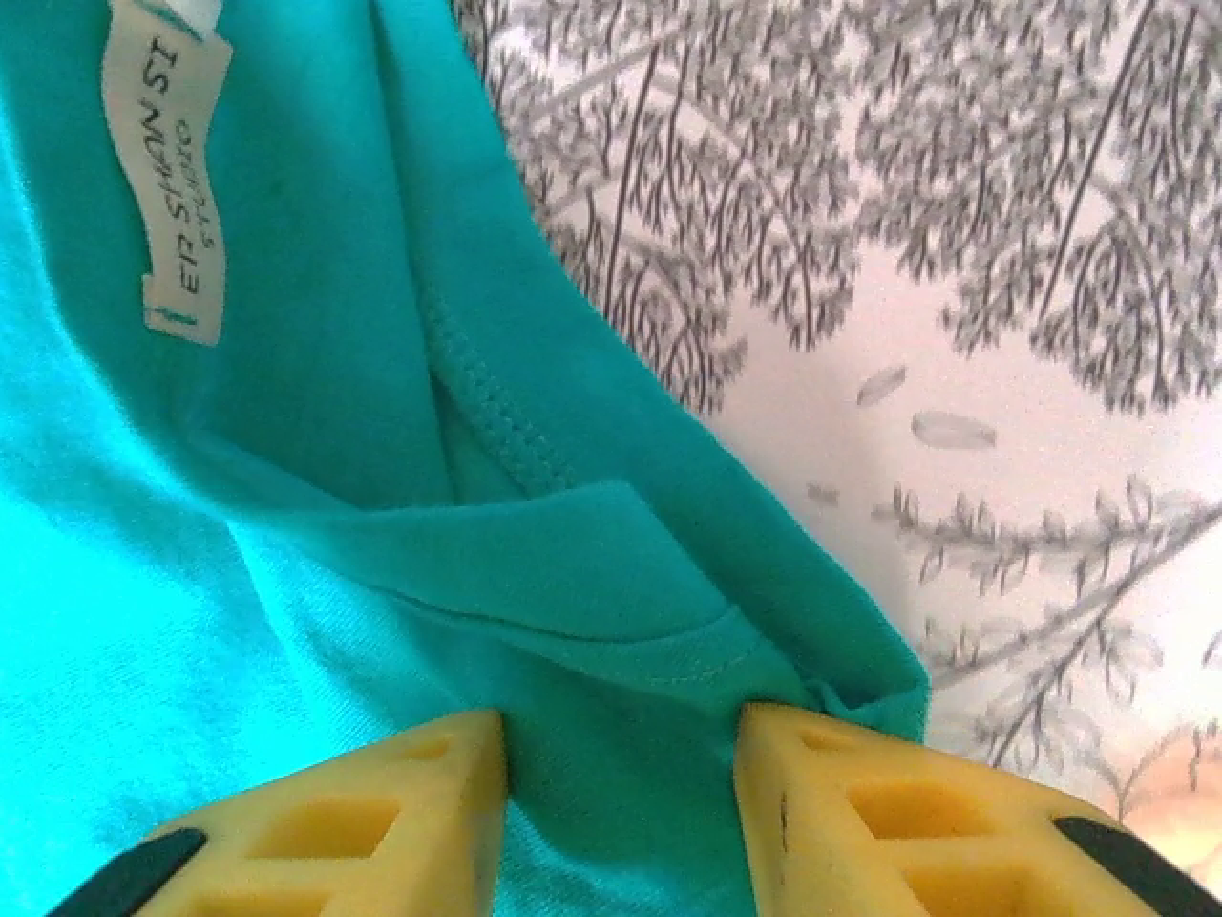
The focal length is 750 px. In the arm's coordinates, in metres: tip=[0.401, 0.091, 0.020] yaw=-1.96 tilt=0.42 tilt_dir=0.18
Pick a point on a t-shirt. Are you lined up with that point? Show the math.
T-shirt: pixel (573, 574)
Where the gripper would land: (626, 742)
Error right in the image ≈ -0.005 m
Error up in the image ≈ 0.023 m
Image right, in the arm's axes = (cos(yaw), sin(yaw)) = (cos(-1.96), sin(-1.96)) = (-0.379, -0.925)
Image up, in the arm's axes = (-sin(yaw), cos(yaw)) = (0.925, -0.379)
Move = error right * image right + error up * image up = -0.005 * (-0.379, -0.925) + 0.023 * (0.925, -0.379) = (0.023, -0.004) m
Target = tip + move = (0.401, 0.091) + (0.023, -0.004) = (0.424, 0.087) m
Distance to move = sqrt(0.023^2 + (-0.004)^2) = 0.023 m
Lined up (within 0.02 m)? 0.023 >= 0.02, so no
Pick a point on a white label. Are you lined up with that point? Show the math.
White label: pixel (170, 170)
Where the gripper would land: (626, 742)
Error right in the image ≈ -0.056 m
Error up in the image ≈ 0.072 m
Image right, in the arm's axes = (cos(yaw), sin(yaw)) = (cos(-1.96), sin(-1.96)) = (-0.379, -0.925)
Image up, in the arm's axes = (-sin(yaw), cos(yaw)) = (0.925, -0.379)
Move = error right * image right + error up * image up = -0.056 * (-0.379, -0.925) + 0.072 * (0.925, -0.379) = (0.088, 0.025) m
Target = tip + move = (0.401, 0.091) + (0.088, 0.025) = (0.489, 0.116) m
Distance to move = sqrt(0.088^2 + 0.025^2) = 0.091 m
Lined up (within 0.02 m)? 0.091 >= 0.02, so no
